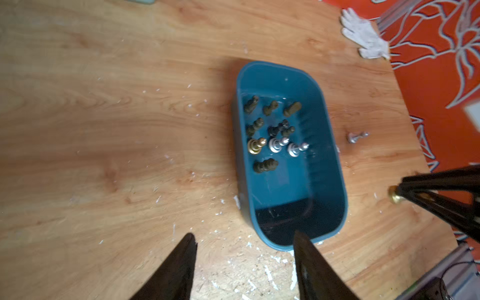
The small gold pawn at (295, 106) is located 25.9 centimeters from the end effector's fingertips.
